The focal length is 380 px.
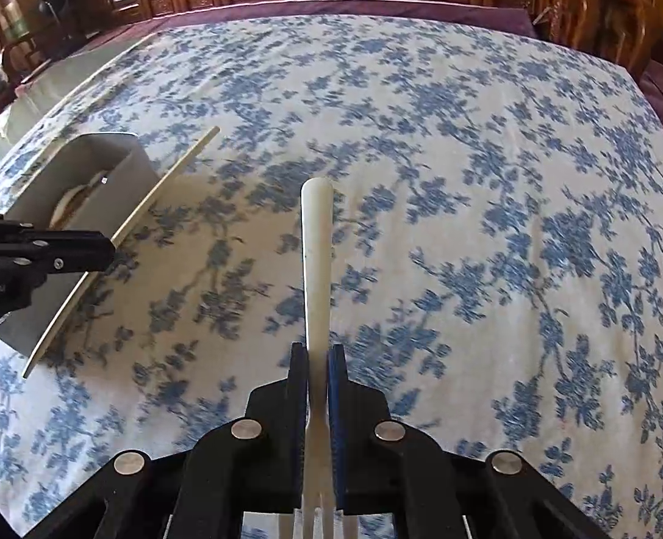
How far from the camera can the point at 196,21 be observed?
3.431ft

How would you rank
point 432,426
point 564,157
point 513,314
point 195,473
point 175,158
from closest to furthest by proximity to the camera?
point 195,473, point 432,426, point 513,314, point 564,157, point 175,158

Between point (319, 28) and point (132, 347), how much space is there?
550mm

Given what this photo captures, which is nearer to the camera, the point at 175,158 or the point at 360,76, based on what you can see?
the point at 175,158

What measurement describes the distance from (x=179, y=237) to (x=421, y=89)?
0.30 meters

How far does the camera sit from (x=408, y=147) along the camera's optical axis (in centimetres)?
31.6

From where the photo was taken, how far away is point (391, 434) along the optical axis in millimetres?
76

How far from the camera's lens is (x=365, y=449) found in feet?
0.24

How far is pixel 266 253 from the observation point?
261 millimetres

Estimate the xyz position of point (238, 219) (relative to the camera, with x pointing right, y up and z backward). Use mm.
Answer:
(-72, 39, -283)

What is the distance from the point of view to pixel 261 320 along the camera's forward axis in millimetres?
230

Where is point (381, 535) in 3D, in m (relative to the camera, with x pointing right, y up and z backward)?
(0.026, -0.132, -0.152)

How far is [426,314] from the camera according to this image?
222 millimetres

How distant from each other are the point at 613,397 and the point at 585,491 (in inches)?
2.39

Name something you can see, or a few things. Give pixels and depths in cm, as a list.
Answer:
- white fork (316, 249): 15.0 cm

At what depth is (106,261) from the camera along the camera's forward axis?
17.8cm

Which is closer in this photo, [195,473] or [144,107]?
[195,473]

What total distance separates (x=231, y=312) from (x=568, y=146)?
34.4cm
